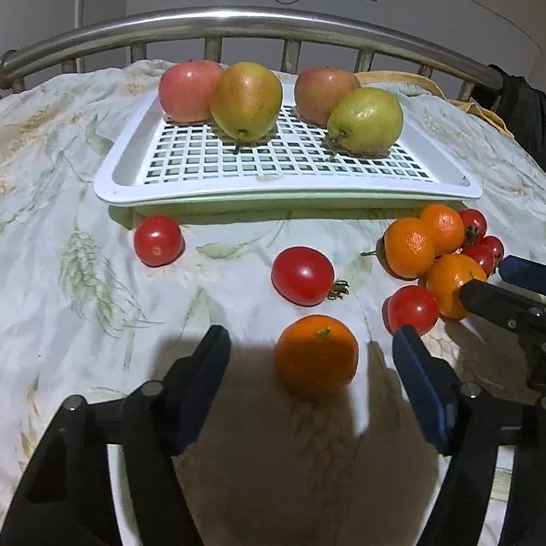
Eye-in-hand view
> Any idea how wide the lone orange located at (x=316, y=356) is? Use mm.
approximately 36 mm
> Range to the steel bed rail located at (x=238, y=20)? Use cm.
approximately 36.1 cm
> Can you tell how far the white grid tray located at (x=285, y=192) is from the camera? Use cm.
approximately 17.5 cm
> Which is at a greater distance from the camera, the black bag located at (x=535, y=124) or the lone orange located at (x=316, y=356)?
the black bag
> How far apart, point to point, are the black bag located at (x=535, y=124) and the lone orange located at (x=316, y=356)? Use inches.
approximately 33.9 in
